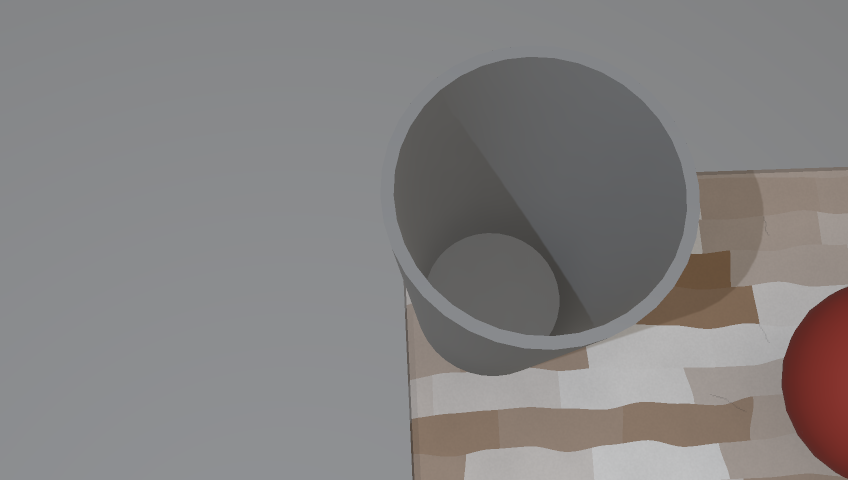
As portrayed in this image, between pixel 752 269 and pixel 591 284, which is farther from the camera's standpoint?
pixel 752 269

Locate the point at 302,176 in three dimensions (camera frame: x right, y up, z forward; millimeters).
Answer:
(-159, 83, 1306)

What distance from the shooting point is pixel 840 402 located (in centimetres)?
28.2

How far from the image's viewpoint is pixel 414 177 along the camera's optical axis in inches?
10.02

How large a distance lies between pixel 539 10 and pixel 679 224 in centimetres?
120.3

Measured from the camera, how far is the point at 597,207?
0.926ft

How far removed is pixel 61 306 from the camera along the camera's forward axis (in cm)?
124.7

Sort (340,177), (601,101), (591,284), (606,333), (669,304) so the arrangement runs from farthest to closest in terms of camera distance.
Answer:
(340,177) → (669,304) → (591,284) → (601,101) → (606,333)

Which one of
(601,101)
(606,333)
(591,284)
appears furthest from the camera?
(591,284)

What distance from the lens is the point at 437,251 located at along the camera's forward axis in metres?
0.33

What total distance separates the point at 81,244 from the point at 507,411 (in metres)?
1.05

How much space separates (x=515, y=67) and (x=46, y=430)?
1.11 m

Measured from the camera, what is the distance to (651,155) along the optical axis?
242 millimetres

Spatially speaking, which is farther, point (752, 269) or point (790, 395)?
point (752, 269)

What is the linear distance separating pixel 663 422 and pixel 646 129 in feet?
0.41

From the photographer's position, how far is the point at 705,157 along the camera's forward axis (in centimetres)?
133.3

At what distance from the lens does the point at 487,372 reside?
0.31 m

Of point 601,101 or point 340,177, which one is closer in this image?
point 601,101

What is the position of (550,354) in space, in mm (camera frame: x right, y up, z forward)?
(30, -27, 234)

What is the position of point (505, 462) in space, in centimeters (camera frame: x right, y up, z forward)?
(2.6, -7.2, 32.1)

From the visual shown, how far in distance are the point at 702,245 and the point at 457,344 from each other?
0.408 ft

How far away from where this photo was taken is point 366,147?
132.0cm

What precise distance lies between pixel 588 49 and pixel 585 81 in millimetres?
1168
